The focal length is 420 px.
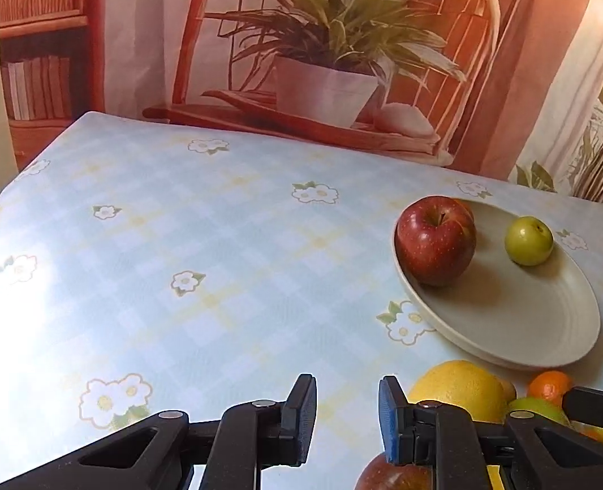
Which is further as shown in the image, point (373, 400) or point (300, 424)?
point (373, 400)

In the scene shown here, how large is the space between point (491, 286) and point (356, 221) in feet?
0.44

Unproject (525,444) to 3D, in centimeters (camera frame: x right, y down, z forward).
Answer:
(4.6, 4.1, 7.2)

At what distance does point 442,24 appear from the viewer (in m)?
0.48

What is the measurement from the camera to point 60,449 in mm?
188

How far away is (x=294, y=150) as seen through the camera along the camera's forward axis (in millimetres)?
474

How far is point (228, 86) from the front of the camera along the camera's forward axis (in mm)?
567

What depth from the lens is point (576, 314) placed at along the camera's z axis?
1.029ft

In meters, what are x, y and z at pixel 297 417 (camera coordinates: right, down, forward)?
(-0.002, 0.044, 0.103)

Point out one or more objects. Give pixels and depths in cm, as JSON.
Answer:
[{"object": "plate", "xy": [510, 321], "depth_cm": 30.8}]

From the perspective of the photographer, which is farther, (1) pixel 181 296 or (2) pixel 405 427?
(1) pixel 181 296

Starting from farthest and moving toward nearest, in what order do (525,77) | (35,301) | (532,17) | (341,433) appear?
(525,77), (532,17), (35,301), (341,433)

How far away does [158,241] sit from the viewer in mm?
325

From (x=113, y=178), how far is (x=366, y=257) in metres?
0.25

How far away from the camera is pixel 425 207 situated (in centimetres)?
31.1

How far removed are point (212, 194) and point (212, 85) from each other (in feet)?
0.85

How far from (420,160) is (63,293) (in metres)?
0.52

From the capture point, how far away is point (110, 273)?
0.958 ft
